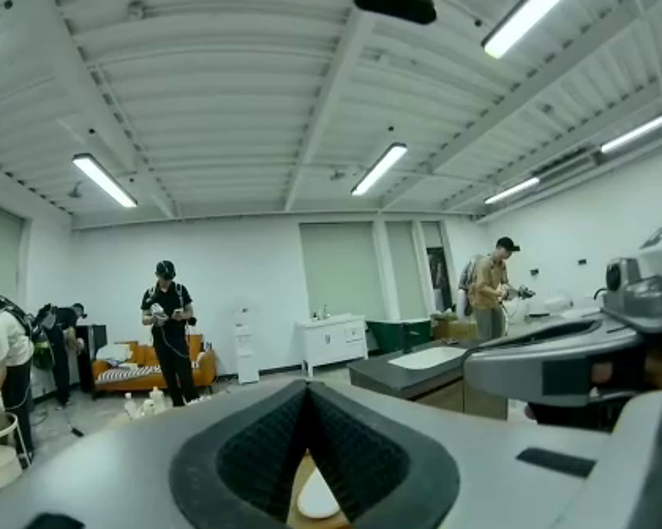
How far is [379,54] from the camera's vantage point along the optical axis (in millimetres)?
1466

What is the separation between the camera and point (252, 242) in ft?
12.150

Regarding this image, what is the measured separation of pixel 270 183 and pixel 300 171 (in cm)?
71.6

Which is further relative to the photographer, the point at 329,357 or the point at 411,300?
the point at 411,300

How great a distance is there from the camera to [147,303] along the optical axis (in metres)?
1.855

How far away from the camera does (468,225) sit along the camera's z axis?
5486 mm

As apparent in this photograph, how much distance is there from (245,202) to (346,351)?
2817mm

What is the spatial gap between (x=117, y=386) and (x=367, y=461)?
12.380 feet

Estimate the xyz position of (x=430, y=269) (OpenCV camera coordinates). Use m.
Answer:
(2.138, 0.097, 5.027)

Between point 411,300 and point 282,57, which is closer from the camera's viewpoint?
point 282,57

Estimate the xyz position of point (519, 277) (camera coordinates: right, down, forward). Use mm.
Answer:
(4344, 273, 4872)

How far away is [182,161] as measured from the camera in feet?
7.556

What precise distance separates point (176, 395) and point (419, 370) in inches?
86.85

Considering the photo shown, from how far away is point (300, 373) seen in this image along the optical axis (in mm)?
3367

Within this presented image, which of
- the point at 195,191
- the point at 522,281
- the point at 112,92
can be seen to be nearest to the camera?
the point at 112,92

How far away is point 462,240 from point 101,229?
7.161m

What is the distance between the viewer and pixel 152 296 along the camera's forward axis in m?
1.898

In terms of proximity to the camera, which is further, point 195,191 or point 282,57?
point 195,191

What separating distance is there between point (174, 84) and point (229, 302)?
9.482 feet

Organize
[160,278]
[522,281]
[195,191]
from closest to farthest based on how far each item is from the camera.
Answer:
[160,278] → [195,191] → [522,281]

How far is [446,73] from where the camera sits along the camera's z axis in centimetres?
166.3

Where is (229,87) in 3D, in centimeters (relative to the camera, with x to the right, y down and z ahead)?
(-75.9, -140.9, 153.3)

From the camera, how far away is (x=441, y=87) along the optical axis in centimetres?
183.6
